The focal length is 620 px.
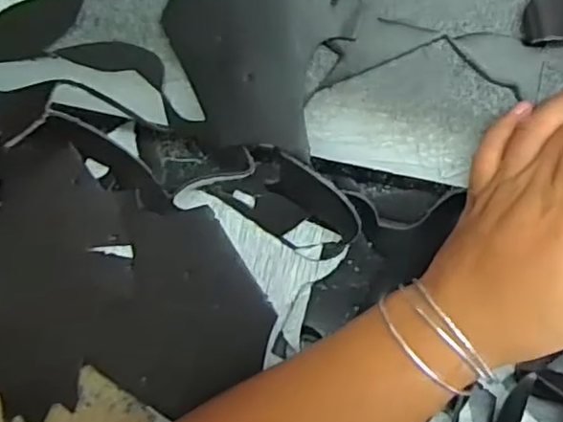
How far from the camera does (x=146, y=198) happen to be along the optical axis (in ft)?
1.241

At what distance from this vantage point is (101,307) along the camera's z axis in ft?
1.246

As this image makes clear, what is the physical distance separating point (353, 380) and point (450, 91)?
15.9 centimetres

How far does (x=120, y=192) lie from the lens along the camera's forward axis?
0.383 metres

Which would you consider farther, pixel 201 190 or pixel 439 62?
pixel 201 190

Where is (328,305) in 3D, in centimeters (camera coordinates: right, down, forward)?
(3.1, 5.7, 37.8)

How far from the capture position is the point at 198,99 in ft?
1.124

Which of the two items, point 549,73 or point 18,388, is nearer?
point 549,73

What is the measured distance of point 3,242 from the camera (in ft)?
1.258

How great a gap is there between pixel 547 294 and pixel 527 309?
0.012 meters

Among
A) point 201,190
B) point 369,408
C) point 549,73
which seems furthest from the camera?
point 201,190

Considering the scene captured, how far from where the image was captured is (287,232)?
1.231ft

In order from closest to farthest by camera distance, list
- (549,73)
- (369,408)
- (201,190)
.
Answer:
(369,408) → (549,73) → (201,190)

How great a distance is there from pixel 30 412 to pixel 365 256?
0.211 m

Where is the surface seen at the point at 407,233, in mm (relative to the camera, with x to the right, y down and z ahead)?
(77, 13, 365)

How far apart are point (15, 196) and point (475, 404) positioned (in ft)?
0.969

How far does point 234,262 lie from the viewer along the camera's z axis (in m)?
0.368

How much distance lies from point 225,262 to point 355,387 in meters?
0.118

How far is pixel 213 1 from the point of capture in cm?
33.4

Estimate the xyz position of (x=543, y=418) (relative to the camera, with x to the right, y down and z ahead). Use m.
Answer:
(0.152, 0.120, 0.346)

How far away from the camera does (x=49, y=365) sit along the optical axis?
0.382 meters

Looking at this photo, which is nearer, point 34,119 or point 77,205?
point 34,119

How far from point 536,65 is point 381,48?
0.277ft
